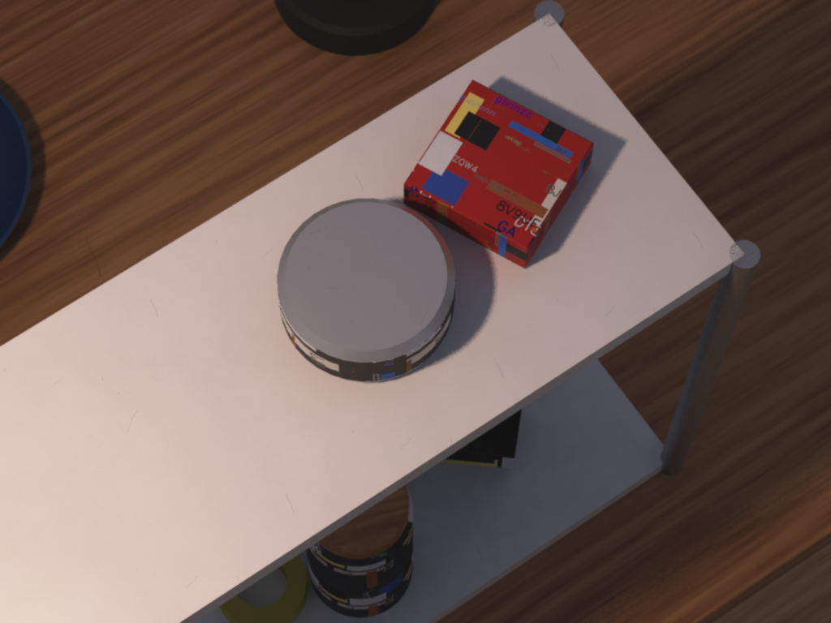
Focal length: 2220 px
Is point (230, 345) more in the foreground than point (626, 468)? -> yes
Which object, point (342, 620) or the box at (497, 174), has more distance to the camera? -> point (342, 620)
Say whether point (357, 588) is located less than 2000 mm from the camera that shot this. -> yes
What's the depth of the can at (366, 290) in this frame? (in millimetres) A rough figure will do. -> 1053 mm
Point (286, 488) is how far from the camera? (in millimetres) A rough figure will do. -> 1051 mm
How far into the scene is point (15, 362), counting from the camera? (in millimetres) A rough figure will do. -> 1075 mm
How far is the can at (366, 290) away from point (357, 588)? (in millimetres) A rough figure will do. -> 285 mm
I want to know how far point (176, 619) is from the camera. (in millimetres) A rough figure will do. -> 1027 mm
